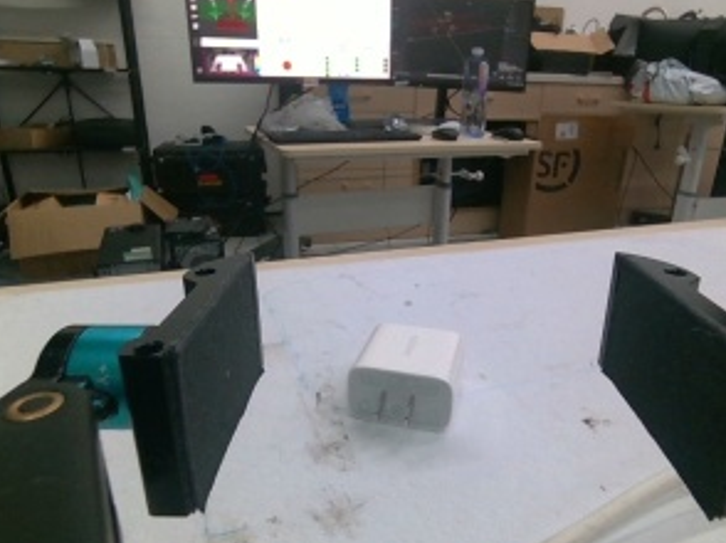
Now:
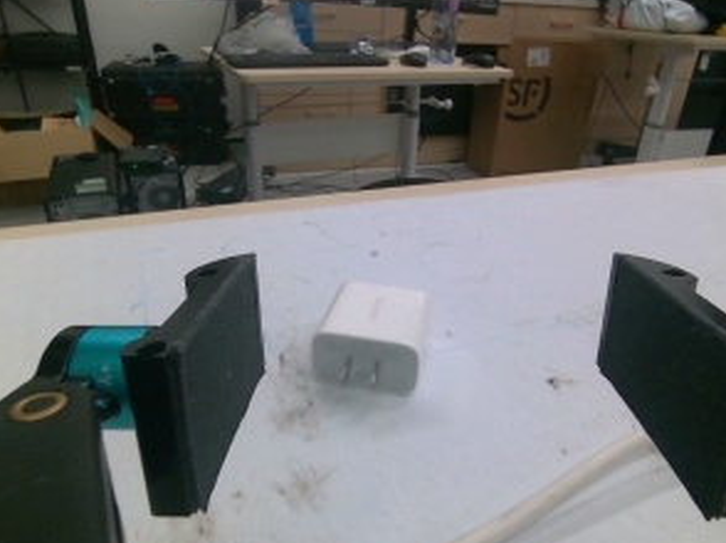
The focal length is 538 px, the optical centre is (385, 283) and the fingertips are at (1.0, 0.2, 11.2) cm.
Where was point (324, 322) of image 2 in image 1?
[359, 359]
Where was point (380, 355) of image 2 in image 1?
[414, 390]
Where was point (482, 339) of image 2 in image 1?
[517, 381]
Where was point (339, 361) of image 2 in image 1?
[374, 396]
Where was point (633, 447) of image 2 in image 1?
[672, 483]
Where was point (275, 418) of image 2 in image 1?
[311, 450]
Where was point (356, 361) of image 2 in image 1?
[391, 396]
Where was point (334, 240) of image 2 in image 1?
[369, 291]
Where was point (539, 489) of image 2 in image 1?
[576, 521]
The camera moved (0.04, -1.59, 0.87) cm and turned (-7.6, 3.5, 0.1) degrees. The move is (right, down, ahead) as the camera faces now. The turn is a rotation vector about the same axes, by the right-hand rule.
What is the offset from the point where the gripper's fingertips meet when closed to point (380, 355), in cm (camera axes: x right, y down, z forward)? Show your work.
Same point in image 1: (414, 390)
Lens distortion: small
Without the rotation = (414, 390) rotated by (7.6, -3.5, -0.1) degrees = (381, 317)
Shift in y = 317 − 355 = -38 px
Pixels from centre = 317 − 283 = 34 px
Depth = (focal length × move down − pixels from centre × move ahead) / shift = (538 × (-1.59) − 34 × 0.87) / (-38) = (-855.42 − 29.58) / (-38) = -885 / (-38) = 23.3 cm
Right of the camera = (x − centre x) × depth / focal length = (380 − 385) × 23.3 / 538 = -0.2 cm
Down from the camera = (y − centre y) × depth / focal length = (355 − 283) × 23.3 / 538 = 3.1 cm
Offset = (right, down, depth) − fingertips = (-0.2, 3.1, 23.3) − (1.0, 0.2, 11.2) = (-1.2, 2.9, 12.1) cm
If I closed now, would that point be between the fingertips? no
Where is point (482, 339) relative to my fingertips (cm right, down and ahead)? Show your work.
Same point in image 1: (517, 381)
Lens distortion: small
Without the rotation = (517, 381) rotated by (7.6, -3.5, -0.1) degrees = (481, 308)
Shift in y = 308 − 339 = -31 px
Pixels from centre = 308 − 283 = 25 px
Depth = (focal length × move down − pixels from centre × move ahead) / shift = (538 × (-1.59) − 25 × 0.87) / (-31) = (-855.42 − 21.75) / (-31) = -877.17 / (-31) = 28.3 cm
Right of the camera = (x − centre x) × depth / focal length = (482 − 385) × 28.3 / 538 = 5.1 cm
Down from the camera = (y − centre y) × depth / focal length = (339 − 283) × 28.3 / 538 = 2.9 cm
Offset = (right, down, depth) − fingertips = (5.1, 2.9, 28.3) − (1.0, 0.2, 11.2) = (4.1, 2.7, 17.1) cm
If I closed now, would that point be between the fingertips? no
